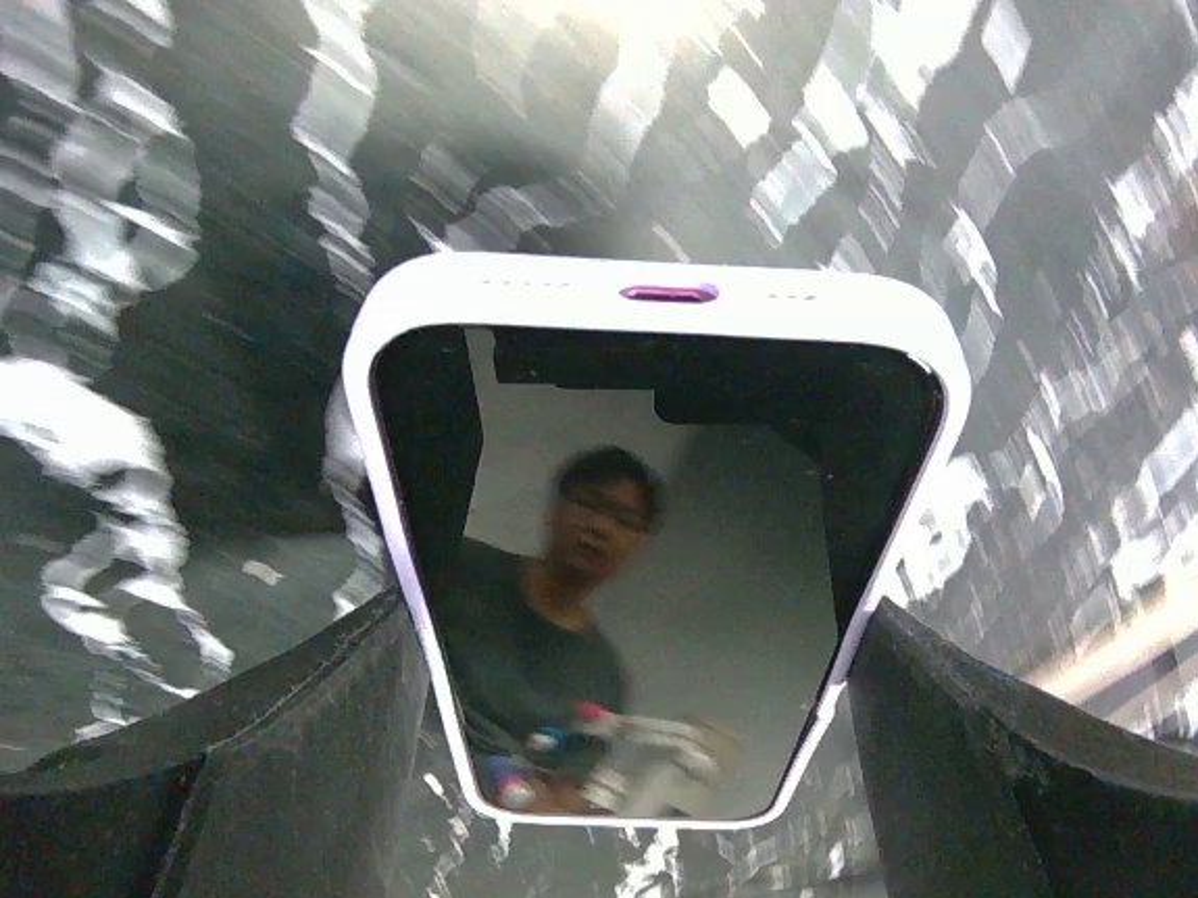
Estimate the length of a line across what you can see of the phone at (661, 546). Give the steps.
Actual span ≈ 7.3 cm
Endpoints: (383, 531), (895, 559)
Apparent span = sqrt((895 - 383)^2 + (559 - 531)^2) = 513 px
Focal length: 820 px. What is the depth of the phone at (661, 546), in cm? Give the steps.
Distance from the camera = focal length * actual span / apparent span = 820 * 7.3 / 513 = 11.7 cm
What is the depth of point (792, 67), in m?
0.142
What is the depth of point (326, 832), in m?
0.094
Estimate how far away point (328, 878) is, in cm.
9.5
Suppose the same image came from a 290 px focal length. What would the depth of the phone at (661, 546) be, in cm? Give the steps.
Distance from the camera = focal length * actual span / apparent span = 290 * 7.3 / 513 = 4.1 cm
